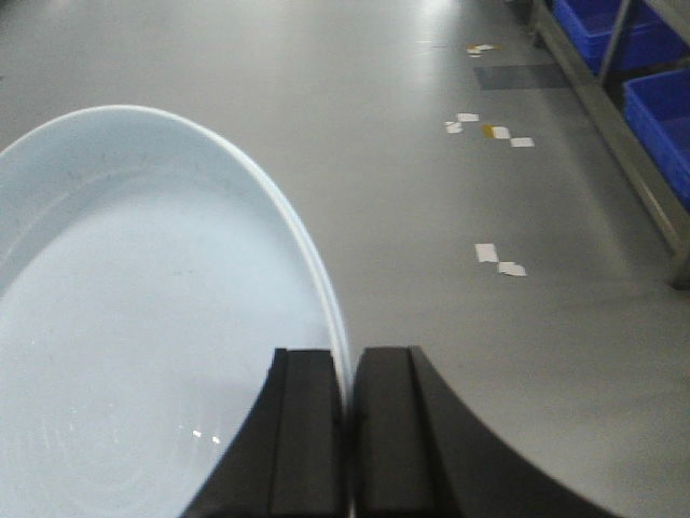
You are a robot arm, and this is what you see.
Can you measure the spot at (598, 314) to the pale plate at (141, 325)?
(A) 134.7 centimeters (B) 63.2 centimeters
(A) 134.7 centimeters
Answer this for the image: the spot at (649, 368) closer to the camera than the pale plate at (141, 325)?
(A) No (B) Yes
(A) No
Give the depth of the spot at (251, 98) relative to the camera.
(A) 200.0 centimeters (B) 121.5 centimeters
(A) 200.0 centimeters
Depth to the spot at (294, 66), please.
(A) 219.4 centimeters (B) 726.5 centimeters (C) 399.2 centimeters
(A) 219.4 centimeters
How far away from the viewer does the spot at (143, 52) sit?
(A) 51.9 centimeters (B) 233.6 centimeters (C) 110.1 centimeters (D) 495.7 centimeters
(B) 233.6 centimeters
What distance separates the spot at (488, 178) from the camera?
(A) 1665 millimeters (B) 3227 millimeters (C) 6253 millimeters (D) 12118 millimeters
(A) 1665 millimeters
